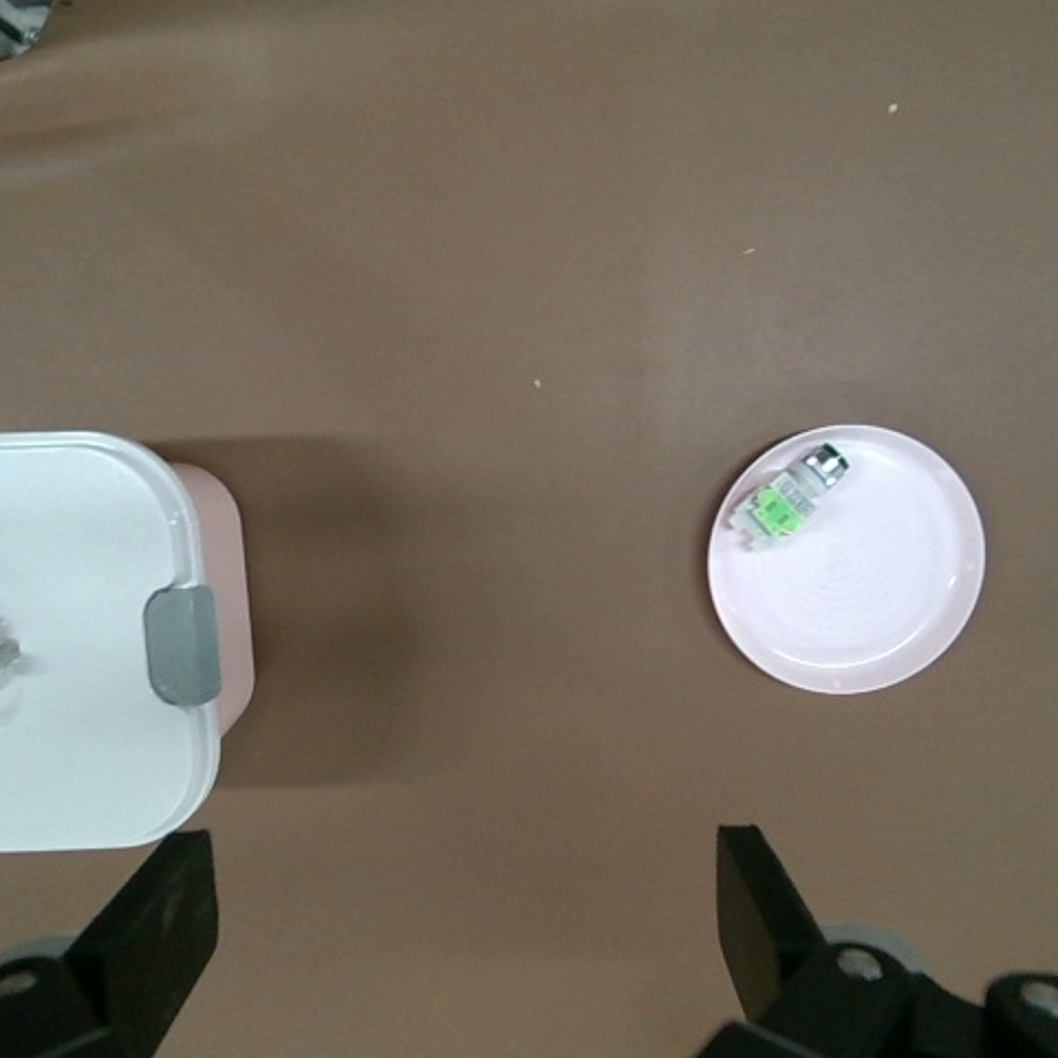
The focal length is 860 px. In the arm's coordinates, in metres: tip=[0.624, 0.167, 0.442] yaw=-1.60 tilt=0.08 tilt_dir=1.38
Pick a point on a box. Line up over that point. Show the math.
Box: pixel (31, 532)
Spot straight below the gripper: (553, 552)
Offset right in the picture ≈ -0.280 m
Offset up in the picture ≈ 0.031 m
Picture right, in the arm's axes = (cos(yaw), sin(yaw)) = (cos(-1.60), sin(-1.60)) = (-0.029, -1.000)
Picture up, in the arm's axes = (-sin(yaw), cos(yaw)) = (1.000, -0.029)
Move = offset right × picture right + offset up × picture up = -0.280 × (-0.029, -1.000) + 0.031 × (1.000, -0.029) = (0.039, 0.279) m
New position = tip + move = (0.624, 0.167) + (0.039, 0.279) = (0.663, 0.446) m
Length of the move = √(0.039² + 0.279²) = 0.282 m
Lined up before moving (within 0.02 m)? 0.282 ≥ 0.02, so no
